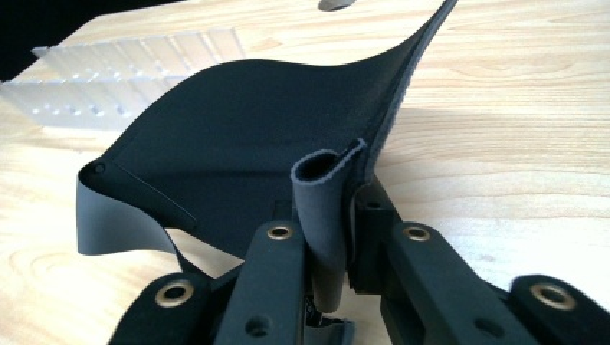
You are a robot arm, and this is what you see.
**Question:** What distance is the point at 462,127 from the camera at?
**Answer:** 215 millimeters.

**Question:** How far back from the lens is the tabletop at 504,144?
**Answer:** 198 millimeters.

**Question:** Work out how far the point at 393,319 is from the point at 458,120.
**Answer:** 186 millimeters.

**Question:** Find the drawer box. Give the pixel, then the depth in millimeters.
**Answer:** I can't tell, because I don't see any drawer box.

